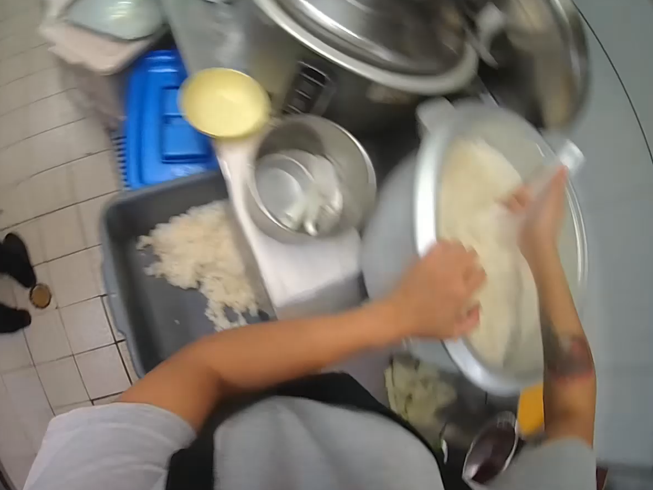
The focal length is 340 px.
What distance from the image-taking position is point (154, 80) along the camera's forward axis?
0.81 meters

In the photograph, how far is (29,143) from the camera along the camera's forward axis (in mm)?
1181

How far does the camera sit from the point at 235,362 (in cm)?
27.8

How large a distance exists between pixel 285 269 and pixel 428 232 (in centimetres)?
27.6

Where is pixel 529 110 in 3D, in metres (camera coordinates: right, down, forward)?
(0.398, -0.240, 0.528)

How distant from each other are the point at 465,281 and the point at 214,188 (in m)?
0.58

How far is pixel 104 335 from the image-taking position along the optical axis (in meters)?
1.12

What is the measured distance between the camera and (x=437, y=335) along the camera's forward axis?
35.3 centimetres

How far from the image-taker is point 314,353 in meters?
0.32

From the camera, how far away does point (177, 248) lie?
729mm

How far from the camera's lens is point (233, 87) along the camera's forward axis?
54.2 centimetres

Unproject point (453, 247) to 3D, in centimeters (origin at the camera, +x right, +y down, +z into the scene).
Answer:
(14.4, 0.5, 36.8)

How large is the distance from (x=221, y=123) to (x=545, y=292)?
557 millimetres

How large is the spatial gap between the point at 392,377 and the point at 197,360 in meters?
0.46

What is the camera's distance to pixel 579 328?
0.33 m

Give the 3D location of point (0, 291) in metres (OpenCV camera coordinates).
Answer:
(-1.356, 0.231, 0.936)

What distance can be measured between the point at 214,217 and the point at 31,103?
151.5 cm

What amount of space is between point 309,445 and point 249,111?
52.8cm
